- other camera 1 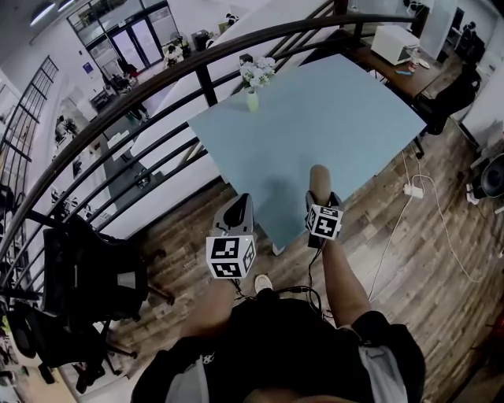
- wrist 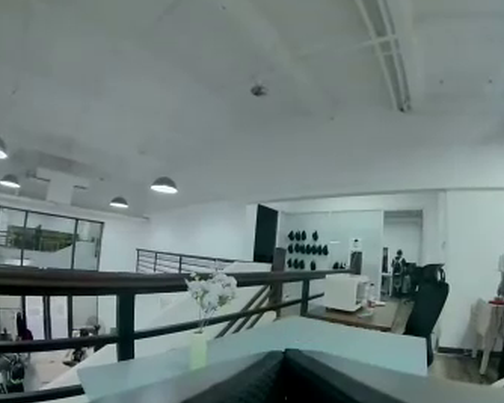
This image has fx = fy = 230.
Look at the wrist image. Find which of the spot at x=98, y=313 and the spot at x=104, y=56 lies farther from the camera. spot at x=98, y=313
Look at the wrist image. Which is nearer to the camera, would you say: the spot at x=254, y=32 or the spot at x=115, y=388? spot at x=115, y=388
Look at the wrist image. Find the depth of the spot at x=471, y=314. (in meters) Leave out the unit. 1.84
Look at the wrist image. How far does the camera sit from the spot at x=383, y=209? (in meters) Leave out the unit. 4.38
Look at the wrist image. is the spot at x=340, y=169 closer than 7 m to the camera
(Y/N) Y.
